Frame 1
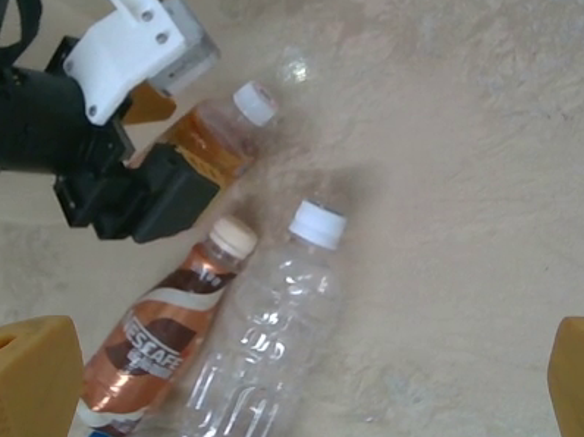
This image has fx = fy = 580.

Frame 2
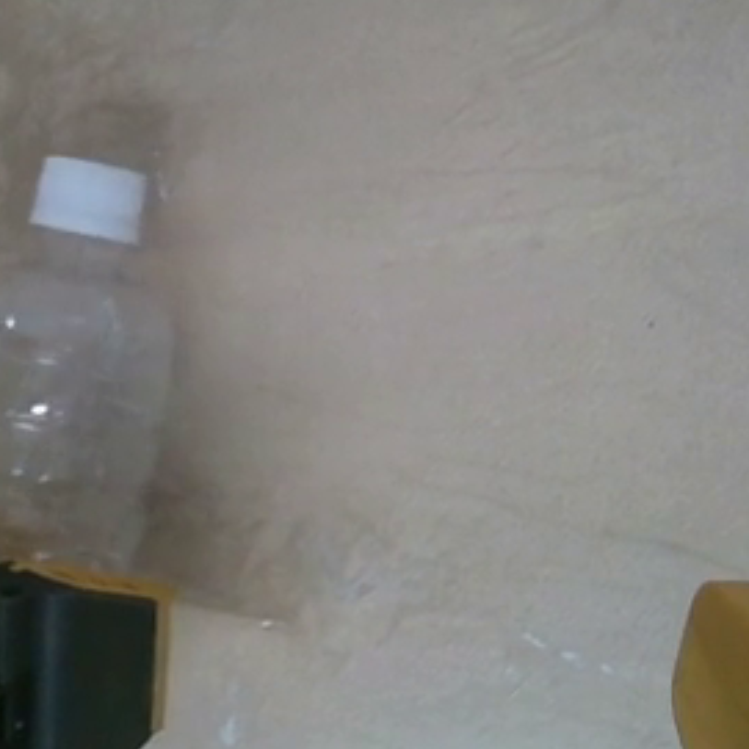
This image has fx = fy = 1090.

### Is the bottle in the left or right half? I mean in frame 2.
Left.

